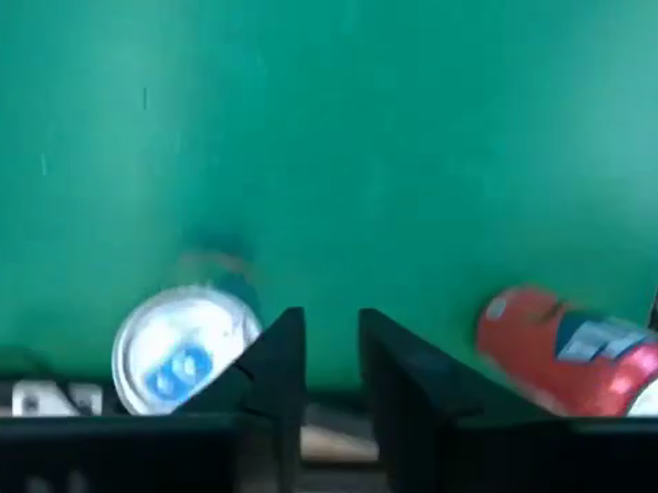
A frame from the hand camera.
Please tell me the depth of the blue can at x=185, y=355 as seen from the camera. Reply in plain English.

It's roughly 0.14 m from the lens.

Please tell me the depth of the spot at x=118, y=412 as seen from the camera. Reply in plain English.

It's roughly 0.25 m from the lens.

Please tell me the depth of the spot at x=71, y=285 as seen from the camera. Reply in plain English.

It's roughly 0.25 m from the lens.

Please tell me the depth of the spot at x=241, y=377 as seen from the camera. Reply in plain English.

It's roughly 0.07 m from the lens.

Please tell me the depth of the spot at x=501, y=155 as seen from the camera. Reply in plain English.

It's roughly 0.32 m from the lens.

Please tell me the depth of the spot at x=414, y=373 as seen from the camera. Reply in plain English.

It's roughly 0.07 m from the lens.

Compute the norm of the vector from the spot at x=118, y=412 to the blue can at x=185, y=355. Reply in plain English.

They're about 0.15 m apart.

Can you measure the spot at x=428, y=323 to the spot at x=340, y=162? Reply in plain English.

Straight line: 0.13 m.

